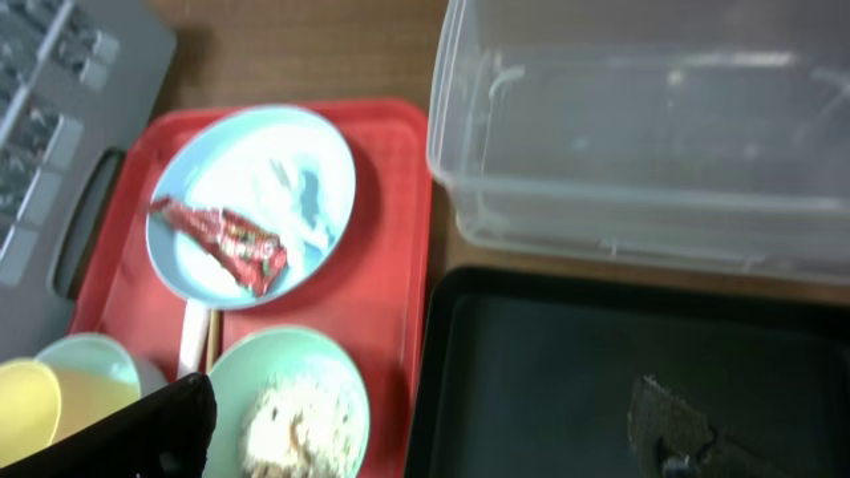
In the wrist view, the vertical jog that puts the tool tip in line with the yellow cup is 150 mm down.
To center on the red wrapper, the arm must translate left.
From the end effector fingertips to the pale round plate seen at <219, 174> it is 360 mm.
Along the tool axis, the red wrapper sits beyond the tool tip by 238 mm.
